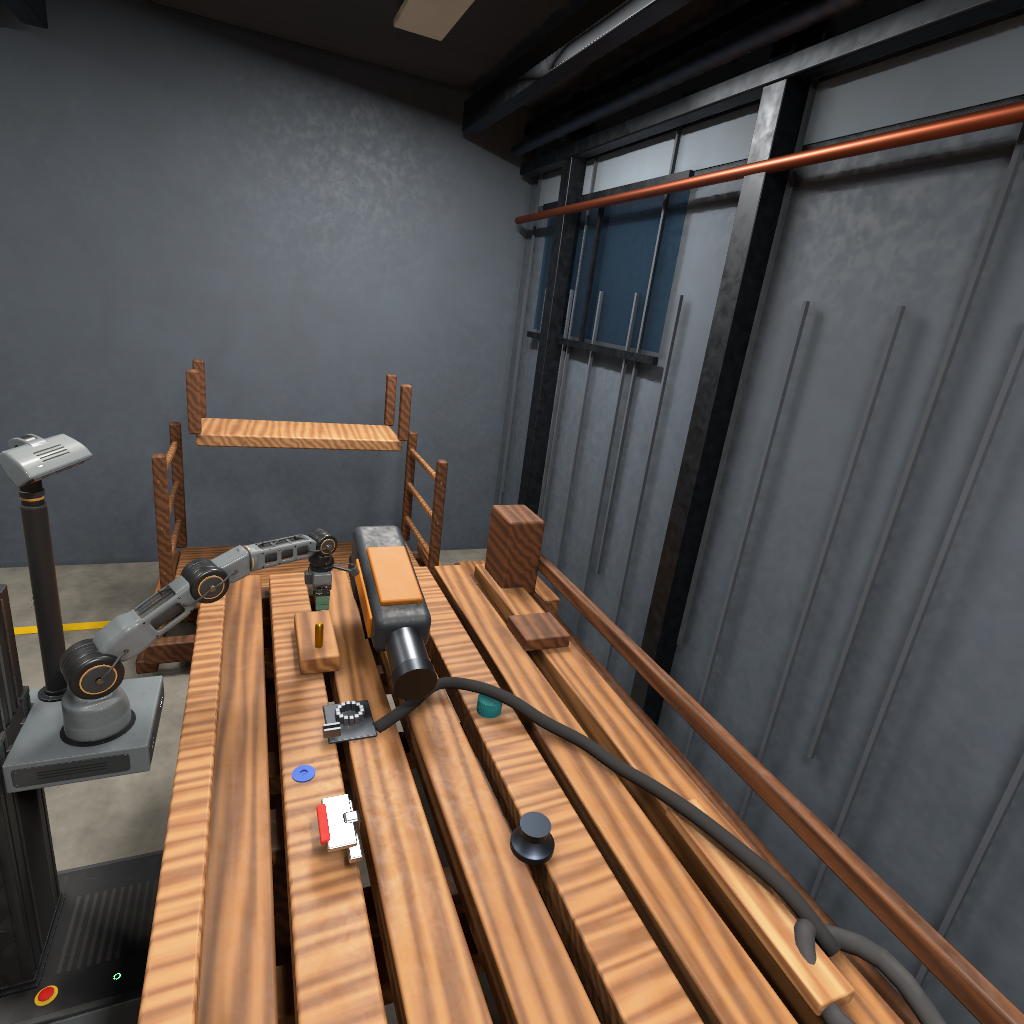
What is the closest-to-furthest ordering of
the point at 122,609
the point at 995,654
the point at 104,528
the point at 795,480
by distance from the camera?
the point at 995,654, the point at 795,480, the point at 122,609, the point at 104,528

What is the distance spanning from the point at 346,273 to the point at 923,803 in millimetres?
4231

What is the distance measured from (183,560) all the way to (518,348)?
2747 millimetres

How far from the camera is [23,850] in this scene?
4.903ft

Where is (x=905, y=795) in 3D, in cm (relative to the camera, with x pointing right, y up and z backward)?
(127.3, -91.7, -195.3)

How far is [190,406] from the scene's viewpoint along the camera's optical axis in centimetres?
309.1

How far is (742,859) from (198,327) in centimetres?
418.7

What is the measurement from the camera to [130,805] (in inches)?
94.40

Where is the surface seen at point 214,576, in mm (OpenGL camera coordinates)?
(-771, -167, -1564)

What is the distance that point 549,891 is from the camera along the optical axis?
132.6 centimetres

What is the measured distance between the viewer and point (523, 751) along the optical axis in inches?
65.94

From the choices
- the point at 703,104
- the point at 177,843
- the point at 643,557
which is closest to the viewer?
the point at 177,843

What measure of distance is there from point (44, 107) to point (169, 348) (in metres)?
1.36

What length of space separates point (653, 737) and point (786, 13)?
246.6 centimetres

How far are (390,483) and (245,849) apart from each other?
145.70 inches

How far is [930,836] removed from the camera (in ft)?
6.17

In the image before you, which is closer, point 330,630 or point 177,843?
point 177,843

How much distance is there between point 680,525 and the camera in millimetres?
2779

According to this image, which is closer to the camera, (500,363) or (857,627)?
(857,627)

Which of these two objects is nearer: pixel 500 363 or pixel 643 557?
pixel 643 557

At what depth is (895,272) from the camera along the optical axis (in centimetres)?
196.0

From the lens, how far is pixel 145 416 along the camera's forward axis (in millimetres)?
4036

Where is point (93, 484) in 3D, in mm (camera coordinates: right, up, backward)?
(-2812, 185, -4057)
